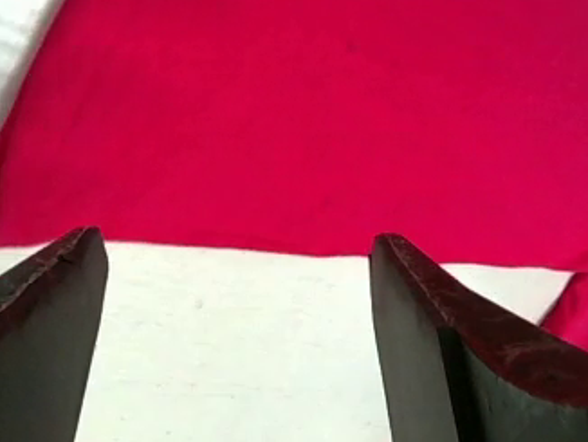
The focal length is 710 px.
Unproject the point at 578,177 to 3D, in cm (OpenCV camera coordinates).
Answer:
(14.7, -2.3, 37.2)

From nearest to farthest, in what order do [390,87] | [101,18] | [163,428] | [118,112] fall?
[101,18]
[118,112]
[390,87]
[163,428]

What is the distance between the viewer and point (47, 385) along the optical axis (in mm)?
111

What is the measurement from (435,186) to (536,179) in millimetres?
75

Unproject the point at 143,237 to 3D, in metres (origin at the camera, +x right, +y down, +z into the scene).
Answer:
(-0.047, 0.005, 0.220)

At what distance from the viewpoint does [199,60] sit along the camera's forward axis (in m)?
0.189

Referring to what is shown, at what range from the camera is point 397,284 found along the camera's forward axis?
0.119 meters

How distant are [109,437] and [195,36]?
17.0cm

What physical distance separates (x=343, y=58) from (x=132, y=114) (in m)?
0.072

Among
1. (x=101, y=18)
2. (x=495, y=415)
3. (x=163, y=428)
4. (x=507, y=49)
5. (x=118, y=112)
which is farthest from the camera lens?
(x=163, y=428)

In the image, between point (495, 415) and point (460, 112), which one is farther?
point (460, 112)

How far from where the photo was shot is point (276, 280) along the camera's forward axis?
10.95 inches

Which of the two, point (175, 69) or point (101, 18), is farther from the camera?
point (175, 69)

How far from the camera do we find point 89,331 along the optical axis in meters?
0.137

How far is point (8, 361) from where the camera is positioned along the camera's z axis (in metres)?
0.095

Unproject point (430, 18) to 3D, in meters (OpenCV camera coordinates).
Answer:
(0.045, -0.067, 0.233)

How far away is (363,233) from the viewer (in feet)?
0.952

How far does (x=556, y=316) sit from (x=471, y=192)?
8.13 inches

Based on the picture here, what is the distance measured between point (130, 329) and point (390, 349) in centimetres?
14.0

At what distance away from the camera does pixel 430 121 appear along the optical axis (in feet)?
0.882

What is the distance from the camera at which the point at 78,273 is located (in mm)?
128

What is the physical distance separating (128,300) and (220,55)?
0.300ft

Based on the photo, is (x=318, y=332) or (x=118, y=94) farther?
(x=318, y=332)
